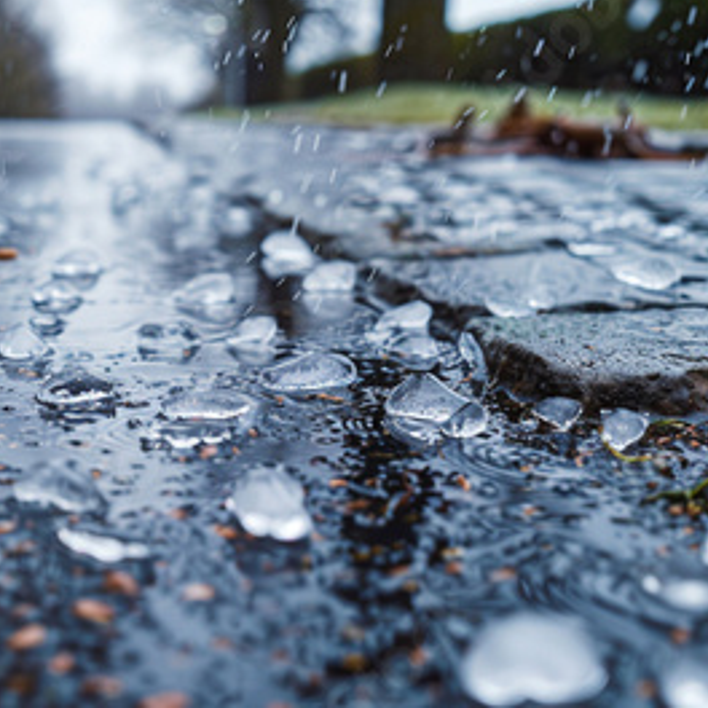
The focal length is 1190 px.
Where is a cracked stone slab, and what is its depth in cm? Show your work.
Location: (505, 282)
Edges: (376, 280), (644, 296)
Apparent span = sqrt((644 - 376)**2 + (296 - 280)**2) = 268 px
Real span ~ 10.8 cm
Depth = focal length * real span / apparent span = 1190 * 10.8 / 268 = 48.0 cm
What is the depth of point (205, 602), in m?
0.258
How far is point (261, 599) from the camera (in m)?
0.259
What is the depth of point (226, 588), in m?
0.262
